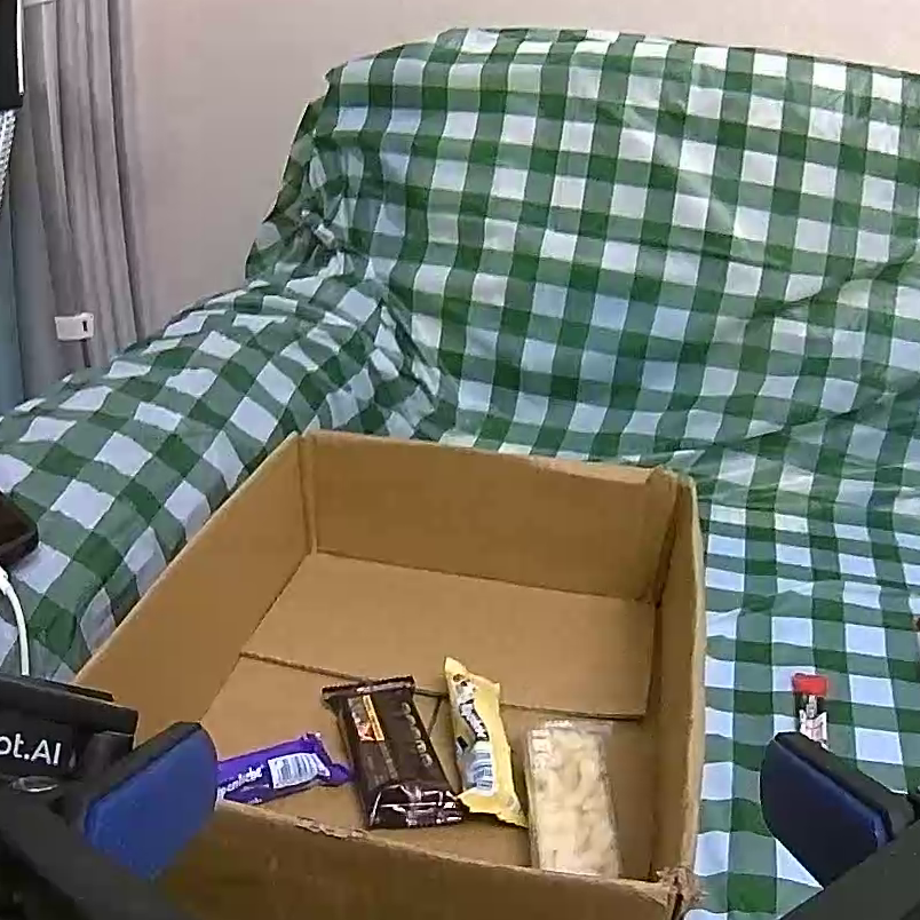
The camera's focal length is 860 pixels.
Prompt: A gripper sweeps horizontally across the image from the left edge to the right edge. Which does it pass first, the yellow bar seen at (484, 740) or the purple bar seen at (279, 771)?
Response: The purple bar

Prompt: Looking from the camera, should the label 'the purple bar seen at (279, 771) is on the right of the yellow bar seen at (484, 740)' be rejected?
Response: Yes

